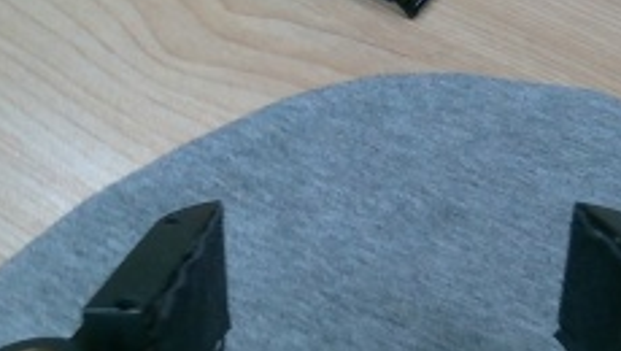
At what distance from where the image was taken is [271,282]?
13.7cm

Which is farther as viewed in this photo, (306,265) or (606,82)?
(606,82)

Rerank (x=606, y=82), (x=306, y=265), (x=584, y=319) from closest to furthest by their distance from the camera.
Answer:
(x=584, y=319)
(x=306, y=265)
(x=606, y=82)

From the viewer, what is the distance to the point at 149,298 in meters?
0.07

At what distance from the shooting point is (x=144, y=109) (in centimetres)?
17.0

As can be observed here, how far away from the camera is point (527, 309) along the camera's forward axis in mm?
132

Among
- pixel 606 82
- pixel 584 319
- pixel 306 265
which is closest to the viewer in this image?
pixel 584 319

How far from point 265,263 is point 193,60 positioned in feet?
0.24

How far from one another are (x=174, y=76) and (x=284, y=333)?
0.09 metres

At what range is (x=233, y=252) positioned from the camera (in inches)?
5.57

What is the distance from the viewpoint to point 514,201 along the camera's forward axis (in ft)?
0.48

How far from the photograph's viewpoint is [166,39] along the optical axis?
18.5 centimetres

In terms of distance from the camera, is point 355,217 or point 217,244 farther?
point 355,217

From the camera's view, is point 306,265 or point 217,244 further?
point 306,265

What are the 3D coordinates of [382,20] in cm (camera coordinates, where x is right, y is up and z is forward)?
(2.3, 4.9, 18.7)

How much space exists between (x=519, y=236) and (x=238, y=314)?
7.0cm

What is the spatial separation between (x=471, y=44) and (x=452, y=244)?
0.07 metres

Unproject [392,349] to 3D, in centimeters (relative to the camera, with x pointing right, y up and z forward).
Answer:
(1.8, -3.9, 12.7)

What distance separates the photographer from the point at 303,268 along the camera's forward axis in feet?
0.45

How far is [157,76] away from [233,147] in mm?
40

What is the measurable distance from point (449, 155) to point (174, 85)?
0.269ft

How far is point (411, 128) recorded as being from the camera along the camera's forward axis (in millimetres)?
159

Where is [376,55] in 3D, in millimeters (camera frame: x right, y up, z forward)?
(20, 36, 179)
